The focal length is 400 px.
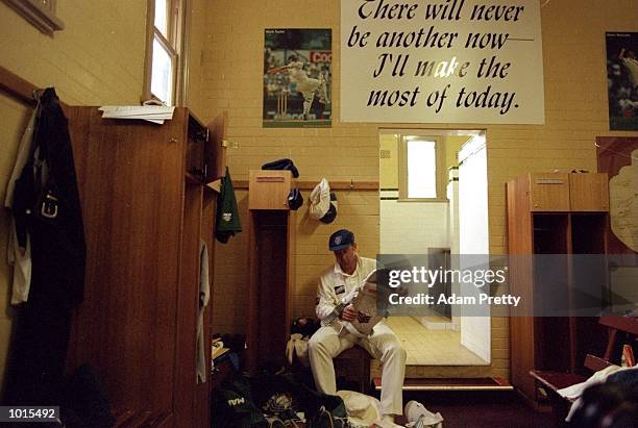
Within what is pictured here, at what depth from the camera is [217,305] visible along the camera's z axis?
3693mm

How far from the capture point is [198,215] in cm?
221

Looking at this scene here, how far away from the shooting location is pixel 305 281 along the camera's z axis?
3.68 meters

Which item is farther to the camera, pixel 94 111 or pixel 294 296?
pixel 294 296

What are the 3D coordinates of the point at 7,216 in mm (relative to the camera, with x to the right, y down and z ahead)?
(-1256, 8, 1617)

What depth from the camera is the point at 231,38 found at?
12.8 ft

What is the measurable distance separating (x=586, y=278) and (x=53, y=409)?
3.52 meters

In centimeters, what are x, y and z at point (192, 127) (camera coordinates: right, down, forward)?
(-67, -45, 211)

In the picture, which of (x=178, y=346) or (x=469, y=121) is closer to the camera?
(x=178, y=346)

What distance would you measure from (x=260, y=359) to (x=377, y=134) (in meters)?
2.30

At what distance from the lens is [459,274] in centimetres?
448

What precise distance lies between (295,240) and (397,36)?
2170 millimetres

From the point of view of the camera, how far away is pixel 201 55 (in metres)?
3.88

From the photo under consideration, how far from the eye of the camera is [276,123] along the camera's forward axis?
150 inches

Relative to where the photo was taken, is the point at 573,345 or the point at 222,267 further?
the point at 222,267

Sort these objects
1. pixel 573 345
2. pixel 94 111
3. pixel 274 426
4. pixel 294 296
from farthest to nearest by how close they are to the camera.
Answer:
pixel 294 296, pixel 573 345, pixel 274 426, pixel 94 111

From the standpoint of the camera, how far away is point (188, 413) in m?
2.12

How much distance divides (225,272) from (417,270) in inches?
72.2

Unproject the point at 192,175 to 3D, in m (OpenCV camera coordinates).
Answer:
(-0.68, -0.21, 2.15)

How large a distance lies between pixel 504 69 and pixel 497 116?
455mm

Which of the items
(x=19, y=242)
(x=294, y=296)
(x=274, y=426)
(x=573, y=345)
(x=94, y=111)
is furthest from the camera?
(x=294, y=296)

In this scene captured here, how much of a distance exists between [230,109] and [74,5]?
1862 millimetres

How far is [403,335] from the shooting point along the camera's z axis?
15.6 ft
